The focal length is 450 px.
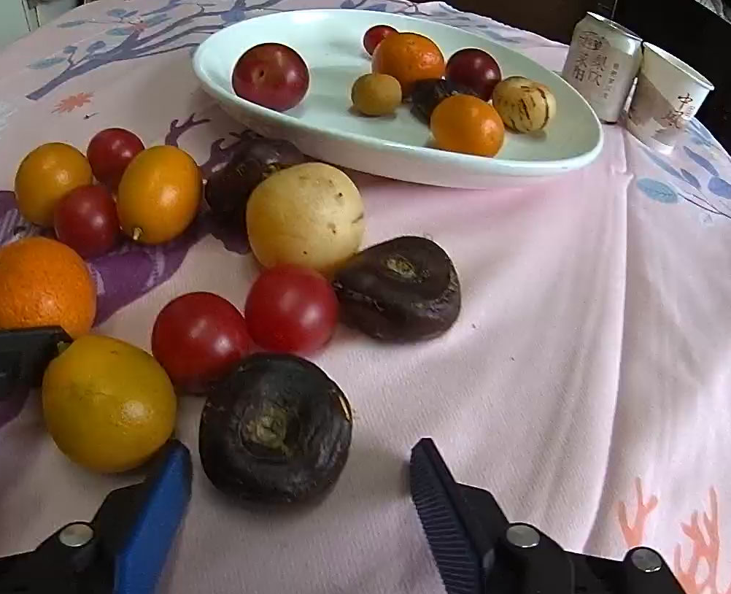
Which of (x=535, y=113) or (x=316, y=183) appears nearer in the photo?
(x=316, y=183)

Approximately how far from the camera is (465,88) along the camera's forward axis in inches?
9.62

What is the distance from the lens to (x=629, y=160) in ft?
0.956

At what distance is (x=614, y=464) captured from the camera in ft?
0.428

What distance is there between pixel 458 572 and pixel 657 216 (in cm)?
26.2

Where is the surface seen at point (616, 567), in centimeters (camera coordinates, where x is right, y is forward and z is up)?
(5.4, 6.9, -5.2)

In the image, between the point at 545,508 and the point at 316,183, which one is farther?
the point at 316,183

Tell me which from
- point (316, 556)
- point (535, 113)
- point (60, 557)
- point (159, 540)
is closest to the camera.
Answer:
point (60, 557)

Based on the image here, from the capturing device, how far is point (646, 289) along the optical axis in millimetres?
193

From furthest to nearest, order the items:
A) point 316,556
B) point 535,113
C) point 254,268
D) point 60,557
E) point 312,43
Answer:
point 312,43 > point 535,113 > point 254,268 > point 316,556 > point 60,557

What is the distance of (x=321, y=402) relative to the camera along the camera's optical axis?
0.112m

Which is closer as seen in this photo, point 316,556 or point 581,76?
point 316,556

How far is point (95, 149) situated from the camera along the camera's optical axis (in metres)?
0.172

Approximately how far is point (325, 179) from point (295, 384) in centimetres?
7.3

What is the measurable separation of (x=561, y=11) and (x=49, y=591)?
4.012 ft

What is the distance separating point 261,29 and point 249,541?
0.328 metres

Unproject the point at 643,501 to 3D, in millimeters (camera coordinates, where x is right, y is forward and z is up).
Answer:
(99, 122, -66)

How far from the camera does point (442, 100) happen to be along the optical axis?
0.706ft

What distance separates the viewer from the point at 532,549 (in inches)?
2.77

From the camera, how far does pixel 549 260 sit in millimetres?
196

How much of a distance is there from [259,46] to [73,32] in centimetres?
35.0

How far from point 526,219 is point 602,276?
4.7 centimetres

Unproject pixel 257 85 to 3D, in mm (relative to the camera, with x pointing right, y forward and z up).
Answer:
(-52, 210, 111)
